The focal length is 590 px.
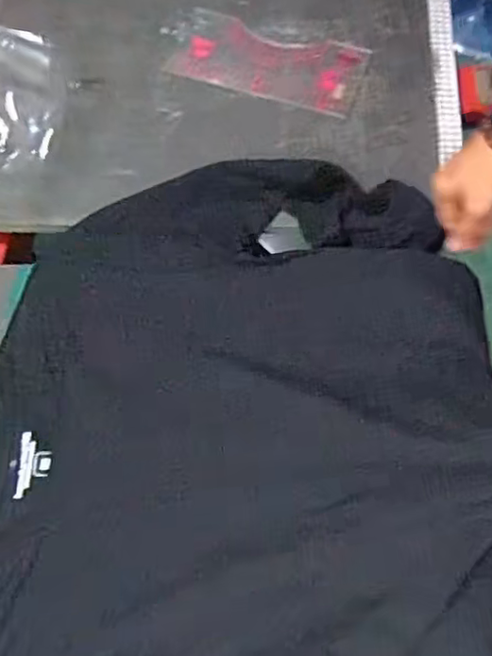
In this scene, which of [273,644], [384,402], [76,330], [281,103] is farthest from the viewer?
[281,103]

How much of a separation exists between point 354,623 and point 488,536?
0.139 meters

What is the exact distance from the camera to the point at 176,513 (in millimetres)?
580

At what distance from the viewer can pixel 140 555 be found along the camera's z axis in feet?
1.870

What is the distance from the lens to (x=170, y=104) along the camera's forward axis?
775mm

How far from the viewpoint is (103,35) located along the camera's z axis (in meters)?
0.799

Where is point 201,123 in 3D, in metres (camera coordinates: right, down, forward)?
(-0.052, -0.269, 0.762)

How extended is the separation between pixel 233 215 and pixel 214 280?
77 millimetres

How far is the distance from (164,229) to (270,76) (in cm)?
26.4

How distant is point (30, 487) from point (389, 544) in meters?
0.348

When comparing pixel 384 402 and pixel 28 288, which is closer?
pixel 384 402

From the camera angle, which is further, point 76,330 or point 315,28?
point 315,28

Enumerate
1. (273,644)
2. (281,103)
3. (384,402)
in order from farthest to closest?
1. (281,103)
2. (384,402)
3. (273,644)

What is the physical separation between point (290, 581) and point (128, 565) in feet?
0.489

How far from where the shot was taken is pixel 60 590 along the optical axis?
574mm

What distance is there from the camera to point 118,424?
625mm

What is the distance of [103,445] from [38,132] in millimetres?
385

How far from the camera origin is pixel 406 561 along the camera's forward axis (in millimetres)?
522

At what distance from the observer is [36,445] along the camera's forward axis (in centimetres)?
62.8

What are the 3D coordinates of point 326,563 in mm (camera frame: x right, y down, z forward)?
(76, 208, 533)

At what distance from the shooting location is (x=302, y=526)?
1.787ft

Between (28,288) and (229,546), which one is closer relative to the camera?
(229,546)

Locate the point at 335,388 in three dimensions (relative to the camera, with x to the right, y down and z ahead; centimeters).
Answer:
(9.7, 6.0, 60.4)
